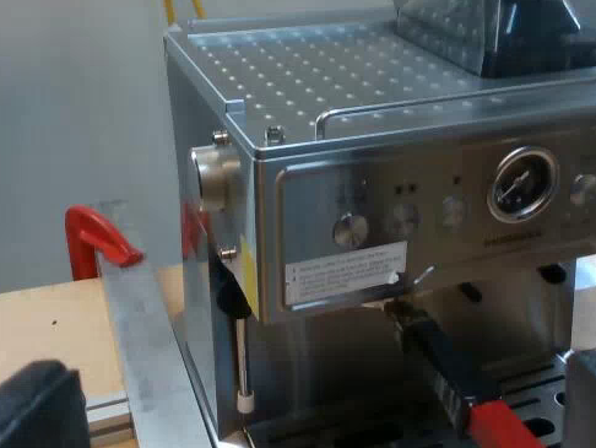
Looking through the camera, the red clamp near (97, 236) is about 83.3 cm away.
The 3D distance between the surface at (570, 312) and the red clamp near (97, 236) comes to 50.2 cm.
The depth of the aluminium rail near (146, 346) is 66.7 cm.
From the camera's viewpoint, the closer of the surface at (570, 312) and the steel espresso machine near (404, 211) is the steel espresso machine near (404, 211).
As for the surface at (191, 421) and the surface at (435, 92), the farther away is the surface at (191, 421).
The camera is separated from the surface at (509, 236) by 42.1 cm.
